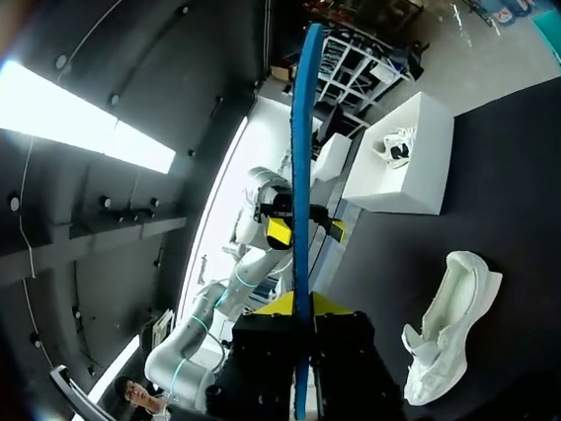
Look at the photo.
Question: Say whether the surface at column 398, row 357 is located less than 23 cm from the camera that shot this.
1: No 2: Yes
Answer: 1

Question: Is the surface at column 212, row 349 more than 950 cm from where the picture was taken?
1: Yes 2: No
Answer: 2

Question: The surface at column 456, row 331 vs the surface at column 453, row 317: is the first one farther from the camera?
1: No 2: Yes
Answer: 1

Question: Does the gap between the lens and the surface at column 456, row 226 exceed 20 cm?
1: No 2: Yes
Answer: 2

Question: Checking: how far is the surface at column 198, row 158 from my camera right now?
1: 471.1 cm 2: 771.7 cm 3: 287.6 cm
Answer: 1

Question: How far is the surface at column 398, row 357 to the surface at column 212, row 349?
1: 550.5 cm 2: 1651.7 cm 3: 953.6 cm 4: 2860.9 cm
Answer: 1

